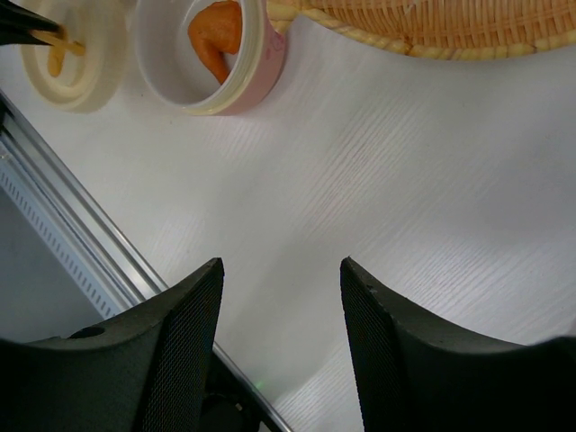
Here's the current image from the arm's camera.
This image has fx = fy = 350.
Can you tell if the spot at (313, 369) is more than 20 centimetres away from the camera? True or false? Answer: true
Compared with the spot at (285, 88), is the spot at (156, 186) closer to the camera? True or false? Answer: false
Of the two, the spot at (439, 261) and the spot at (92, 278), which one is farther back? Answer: spot at (92, 278)
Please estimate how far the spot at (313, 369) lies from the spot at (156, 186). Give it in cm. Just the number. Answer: 24.7
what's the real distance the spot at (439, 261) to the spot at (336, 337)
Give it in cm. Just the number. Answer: 11.4
